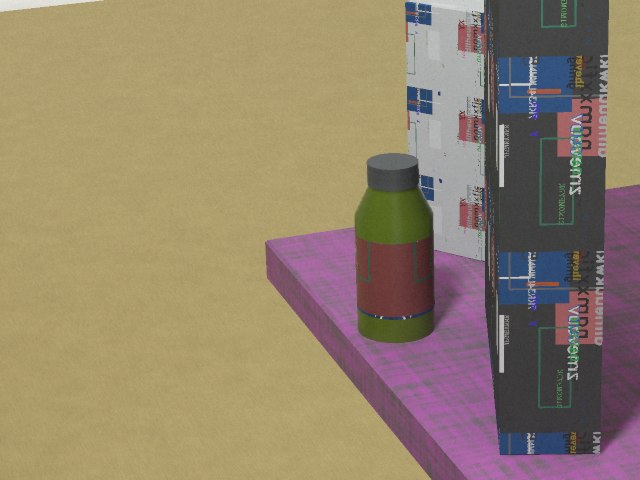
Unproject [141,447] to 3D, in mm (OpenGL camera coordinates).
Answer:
(-262, -305, -2816)

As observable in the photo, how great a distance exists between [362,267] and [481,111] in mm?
148

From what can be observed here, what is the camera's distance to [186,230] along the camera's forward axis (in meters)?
3.65

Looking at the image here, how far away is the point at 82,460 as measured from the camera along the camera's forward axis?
278.4cm

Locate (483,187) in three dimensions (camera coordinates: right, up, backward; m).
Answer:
(0.104, 0.033, -1.219)

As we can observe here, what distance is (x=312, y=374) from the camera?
119.26 inches

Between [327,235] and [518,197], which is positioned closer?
[518,197]

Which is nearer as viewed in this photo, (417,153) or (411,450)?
(411,450)

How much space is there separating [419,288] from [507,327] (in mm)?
159

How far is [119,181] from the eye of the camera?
3.92 m

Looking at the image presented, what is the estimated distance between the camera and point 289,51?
479.9cm

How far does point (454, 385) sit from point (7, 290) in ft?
7.92

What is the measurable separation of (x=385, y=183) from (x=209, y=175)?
285.5 cm

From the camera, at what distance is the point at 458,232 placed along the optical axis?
1.24 meters

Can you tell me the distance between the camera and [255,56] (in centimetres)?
476.7

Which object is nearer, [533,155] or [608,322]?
[533,155]

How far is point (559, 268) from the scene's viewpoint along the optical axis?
0.95 metres

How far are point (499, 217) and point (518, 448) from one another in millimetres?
128

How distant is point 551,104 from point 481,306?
27.3 cm

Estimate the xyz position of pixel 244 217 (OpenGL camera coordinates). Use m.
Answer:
(-0.146, 0.043, -3.702)

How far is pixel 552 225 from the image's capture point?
94.2 centimetres

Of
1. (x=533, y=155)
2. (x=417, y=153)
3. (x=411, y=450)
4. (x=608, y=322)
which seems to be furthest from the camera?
(x=417, y=153)

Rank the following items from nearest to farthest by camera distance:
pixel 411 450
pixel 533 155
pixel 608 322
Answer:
pixel 533 155
pixel 411 450
pixel 608 322
